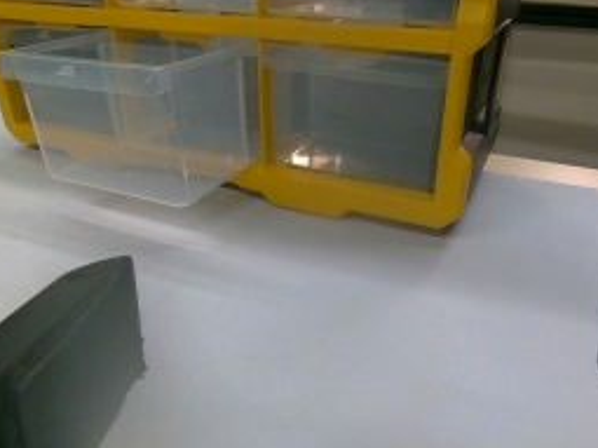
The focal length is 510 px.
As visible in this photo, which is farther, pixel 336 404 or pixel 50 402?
pixel 336 404

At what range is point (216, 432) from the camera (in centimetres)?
18.9

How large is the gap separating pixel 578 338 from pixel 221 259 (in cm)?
18.8

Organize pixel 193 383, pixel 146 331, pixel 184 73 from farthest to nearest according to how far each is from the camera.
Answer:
1. pixel 184 73
2. pixel 146 331
3. pixel 193 383

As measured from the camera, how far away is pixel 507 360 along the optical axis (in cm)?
21.7

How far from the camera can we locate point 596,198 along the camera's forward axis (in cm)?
35.4

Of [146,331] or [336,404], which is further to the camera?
[146,331]

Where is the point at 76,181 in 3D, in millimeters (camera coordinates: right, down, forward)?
(-140, -26, 328)

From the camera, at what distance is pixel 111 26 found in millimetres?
365

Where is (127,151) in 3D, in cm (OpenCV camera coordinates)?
(-9.5, -4.0, 29.2)

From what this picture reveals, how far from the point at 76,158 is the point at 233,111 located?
99 mm

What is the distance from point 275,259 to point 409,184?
95mm

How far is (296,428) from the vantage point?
0.190 meters

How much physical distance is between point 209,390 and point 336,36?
0.201m

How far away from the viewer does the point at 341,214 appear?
33.2cm

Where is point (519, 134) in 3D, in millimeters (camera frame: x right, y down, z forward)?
(648, -262, 1475)

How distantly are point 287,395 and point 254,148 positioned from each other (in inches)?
7.36

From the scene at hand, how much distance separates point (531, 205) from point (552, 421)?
0.634 feet

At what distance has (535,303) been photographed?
25.0cm

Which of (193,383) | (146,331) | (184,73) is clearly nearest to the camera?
(193,383)

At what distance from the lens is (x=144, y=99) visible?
26.9 cm

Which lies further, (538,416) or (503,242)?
(503,242)

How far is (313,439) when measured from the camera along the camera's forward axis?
0.184m
